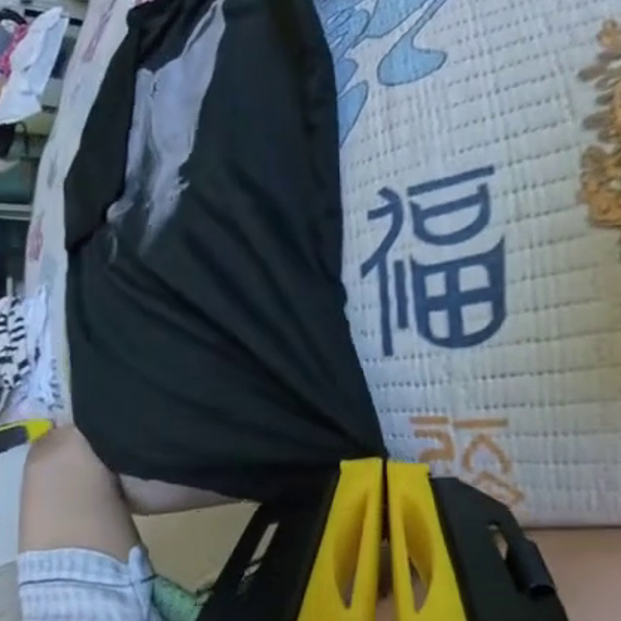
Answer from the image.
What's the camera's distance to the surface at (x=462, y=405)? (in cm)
around 21 centimetres

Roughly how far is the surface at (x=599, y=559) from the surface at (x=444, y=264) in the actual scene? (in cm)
around 17 centimetres

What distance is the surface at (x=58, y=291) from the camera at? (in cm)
around 71 centimetres

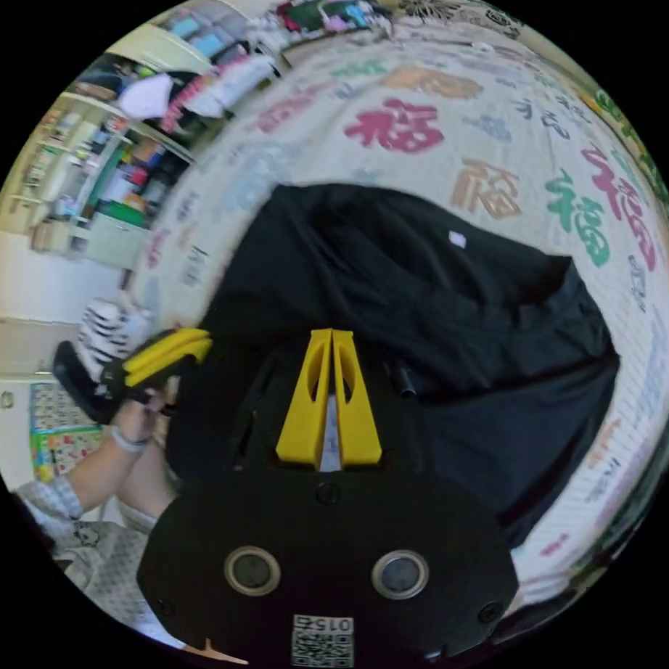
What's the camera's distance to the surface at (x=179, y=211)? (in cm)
around 37 centimetres

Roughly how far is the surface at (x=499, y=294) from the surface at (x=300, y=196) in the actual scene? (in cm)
around 24 centimetres

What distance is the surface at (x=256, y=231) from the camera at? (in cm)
around 24 centimetres

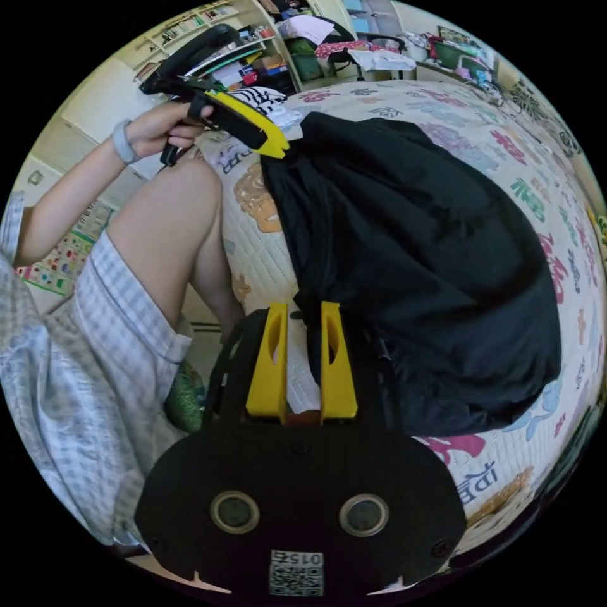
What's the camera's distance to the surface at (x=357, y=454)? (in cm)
around 4 centimetres

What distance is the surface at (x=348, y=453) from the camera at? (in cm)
around 4 centimetres

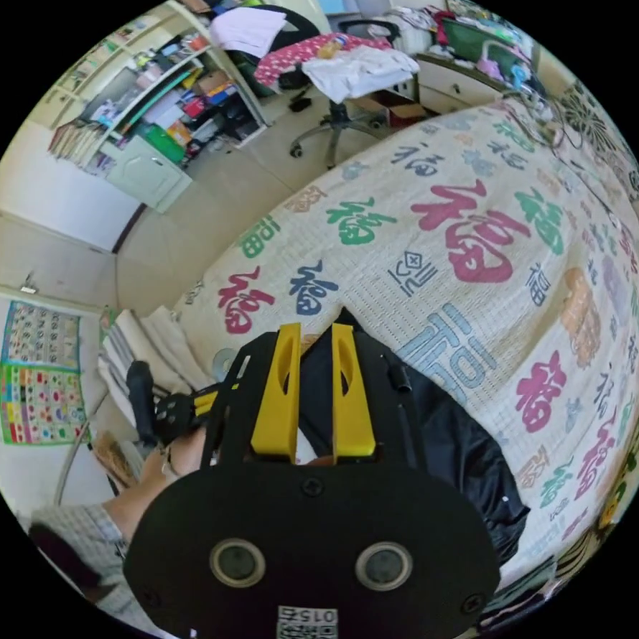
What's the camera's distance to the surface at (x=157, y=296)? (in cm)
around 117 centimetres

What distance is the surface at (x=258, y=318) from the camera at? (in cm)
around 33 centimetres

